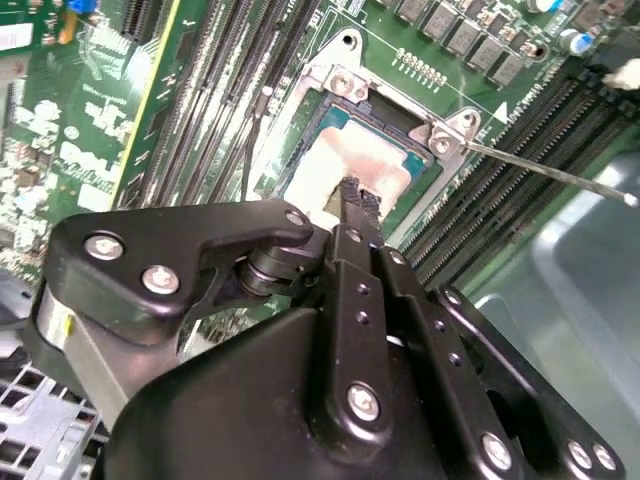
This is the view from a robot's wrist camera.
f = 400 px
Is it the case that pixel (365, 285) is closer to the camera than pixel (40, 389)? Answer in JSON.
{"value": true}

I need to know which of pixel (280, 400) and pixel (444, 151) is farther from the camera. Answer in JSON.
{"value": "pixel (444, 151)"}

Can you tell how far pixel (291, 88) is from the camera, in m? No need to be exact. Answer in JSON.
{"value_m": 0.15}

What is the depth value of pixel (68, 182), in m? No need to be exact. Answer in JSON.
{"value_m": 0.18}

